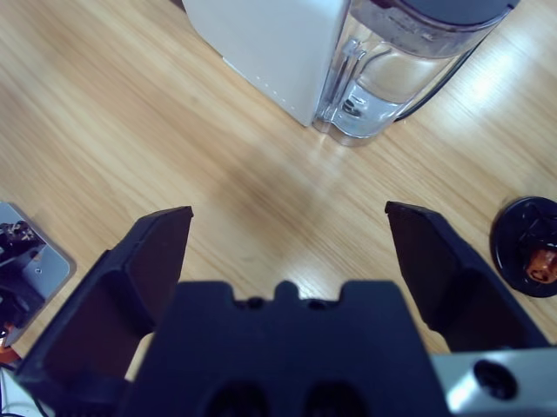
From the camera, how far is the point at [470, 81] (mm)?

300 mm

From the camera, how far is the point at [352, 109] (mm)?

223 mm

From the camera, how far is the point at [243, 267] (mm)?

271 mm

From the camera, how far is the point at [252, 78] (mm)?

278 mm

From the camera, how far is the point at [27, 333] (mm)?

255 mm

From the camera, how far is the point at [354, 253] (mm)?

277 mm

